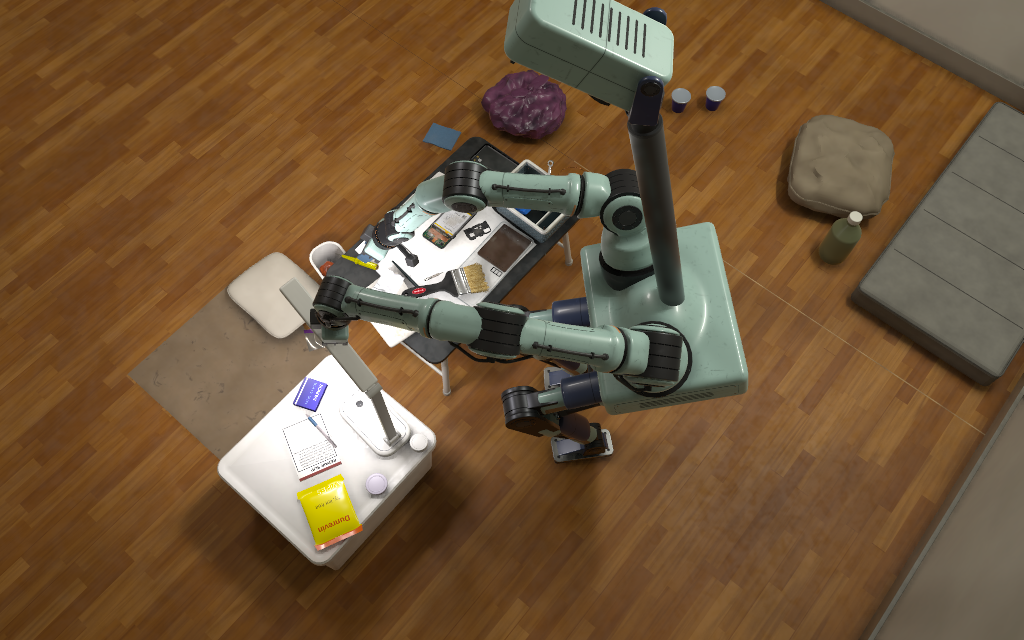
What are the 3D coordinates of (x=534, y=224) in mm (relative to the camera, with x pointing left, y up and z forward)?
(-58, 247, 2243)

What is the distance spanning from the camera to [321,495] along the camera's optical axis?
2.035 m

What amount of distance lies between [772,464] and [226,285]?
1624 millimetres

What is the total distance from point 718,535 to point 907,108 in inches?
63.16

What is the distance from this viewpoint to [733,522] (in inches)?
88.27

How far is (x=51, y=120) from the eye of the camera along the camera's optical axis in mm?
2811

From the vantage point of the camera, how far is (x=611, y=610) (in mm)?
2141

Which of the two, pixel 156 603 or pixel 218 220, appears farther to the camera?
pixel 218 220

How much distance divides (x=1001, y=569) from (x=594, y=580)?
91.8cm

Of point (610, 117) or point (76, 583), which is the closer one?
point (76, 583)

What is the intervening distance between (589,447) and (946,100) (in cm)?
175.5

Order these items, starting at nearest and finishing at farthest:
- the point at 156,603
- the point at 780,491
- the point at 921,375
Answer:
1. the point at 156,603
2. the point at 780,491
3. the point at 921,375

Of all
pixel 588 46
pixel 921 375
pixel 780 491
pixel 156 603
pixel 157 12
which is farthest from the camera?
pixel 157 12

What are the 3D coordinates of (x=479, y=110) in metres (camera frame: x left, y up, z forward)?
(0.107, 0.687, 2.844)

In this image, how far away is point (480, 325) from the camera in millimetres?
1439

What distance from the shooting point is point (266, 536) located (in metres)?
2.216

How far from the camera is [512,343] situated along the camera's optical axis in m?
1.444

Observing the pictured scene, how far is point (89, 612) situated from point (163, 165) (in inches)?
53.16

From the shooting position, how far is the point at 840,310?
252.3cm

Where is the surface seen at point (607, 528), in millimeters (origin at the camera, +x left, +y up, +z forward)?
(-246, -537, 2232)

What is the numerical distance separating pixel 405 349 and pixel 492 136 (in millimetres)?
794

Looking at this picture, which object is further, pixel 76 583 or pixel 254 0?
pixel 254 0

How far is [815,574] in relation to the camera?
2.185 m
